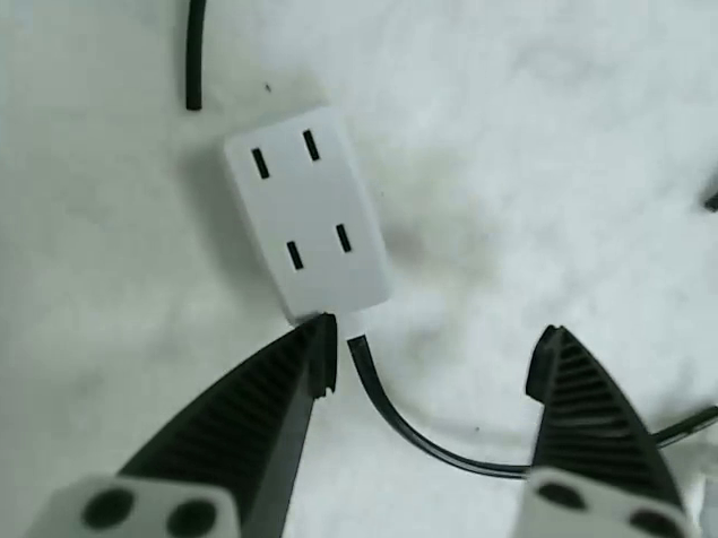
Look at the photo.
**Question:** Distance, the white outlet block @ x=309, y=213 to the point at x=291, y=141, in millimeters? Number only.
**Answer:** 16

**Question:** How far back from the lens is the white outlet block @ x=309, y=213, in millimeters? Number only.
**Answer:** 116

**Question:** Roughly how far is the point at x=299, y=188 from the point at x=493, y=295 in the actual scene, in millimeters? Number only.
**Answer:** 63

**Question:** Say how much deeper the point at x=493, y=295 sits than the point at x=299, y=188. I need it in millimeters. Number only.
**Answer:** 28

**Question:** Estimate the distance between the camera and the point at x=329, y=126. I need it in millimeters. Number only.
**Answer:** 112

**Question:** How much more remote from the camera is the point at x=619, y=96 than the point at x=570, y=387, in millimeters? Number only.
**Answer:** 32

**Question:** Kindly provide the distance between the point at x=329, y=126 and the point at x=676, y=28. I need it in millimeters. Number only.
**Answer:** 96

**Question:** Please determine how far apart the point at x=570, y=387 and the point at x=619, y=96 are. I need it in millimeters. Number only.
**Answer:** 80

